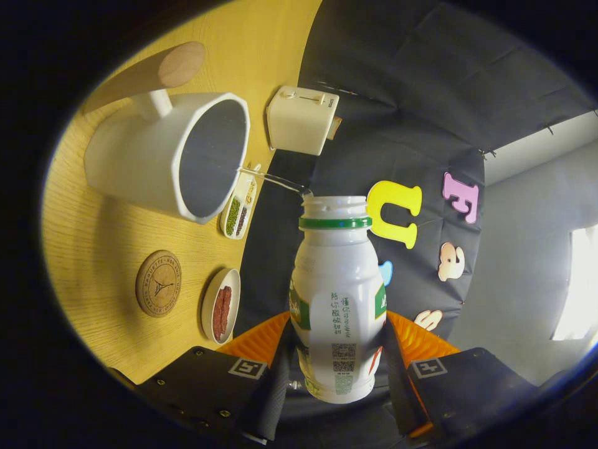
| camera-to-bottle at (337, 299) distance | 91 mm |
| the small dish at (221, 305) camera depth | 403 mm |
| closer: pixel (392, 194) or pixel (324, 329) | Pixel (324, 329) |
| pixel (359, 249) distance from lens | 98 mm |
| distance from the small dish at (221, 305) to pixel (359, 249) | 417 mm |
